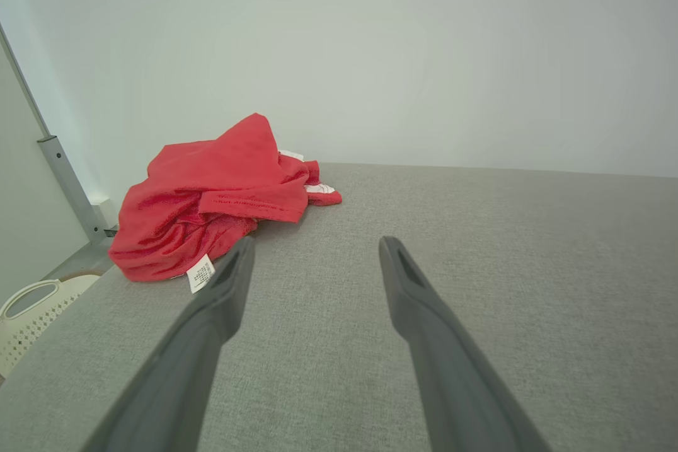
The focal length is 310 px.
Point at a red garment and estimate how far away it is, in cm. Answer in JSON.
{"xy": [224, 183], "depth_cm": 30.2}
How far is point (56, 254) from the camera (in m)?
0.776
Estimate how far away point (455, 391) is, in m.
0.062
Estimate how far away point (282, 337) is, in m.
0.235
